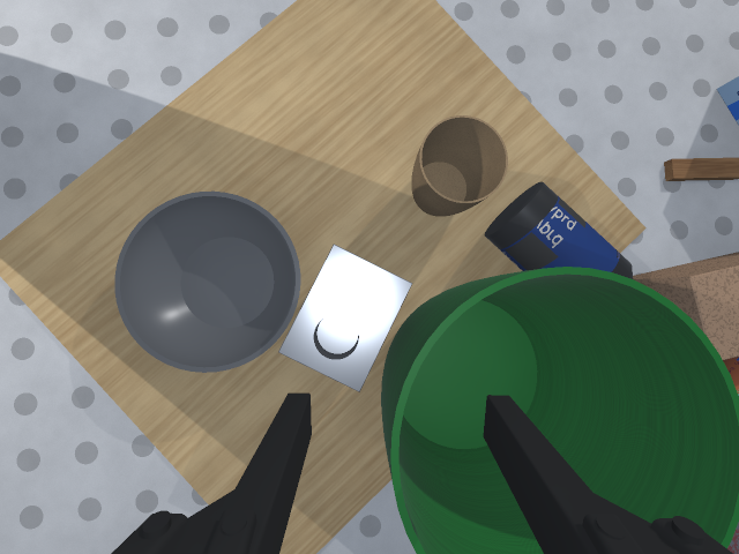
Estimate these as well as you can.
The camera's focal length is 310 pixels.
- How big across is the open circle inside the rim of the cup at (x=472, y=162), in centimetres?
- 5.7 centimetres
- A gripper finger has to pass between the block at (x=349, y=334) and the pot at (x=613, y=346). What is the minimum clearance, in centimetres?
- 0.6 centimetres
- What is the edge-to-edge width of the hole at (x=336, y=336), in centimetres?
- 2.8 centimetres
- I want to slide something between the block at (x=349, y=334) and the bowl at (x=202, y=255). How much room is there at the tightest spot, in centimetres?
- 0.6 centimetres
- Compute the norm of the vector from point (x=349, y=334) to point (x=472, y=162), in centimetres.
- 16.6 centimetres
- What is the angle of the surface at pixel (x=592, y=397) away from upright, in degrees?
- 7 degrees
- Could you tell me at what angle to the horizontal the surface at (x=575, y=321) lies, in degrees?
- 85 degrees
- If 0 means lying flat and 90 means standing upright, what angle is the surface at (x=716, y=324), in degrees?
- 0 degrees
